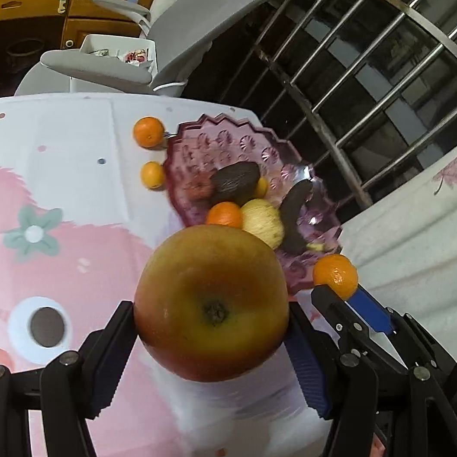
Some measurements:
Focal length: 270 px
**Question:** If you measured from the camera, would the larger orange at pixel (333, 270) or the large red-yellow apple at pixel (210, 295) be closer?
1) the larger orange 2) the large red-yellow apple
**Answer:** 2

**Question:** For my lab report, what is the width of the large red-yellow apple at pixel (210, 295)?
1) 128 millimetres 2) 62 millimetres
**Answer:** 2

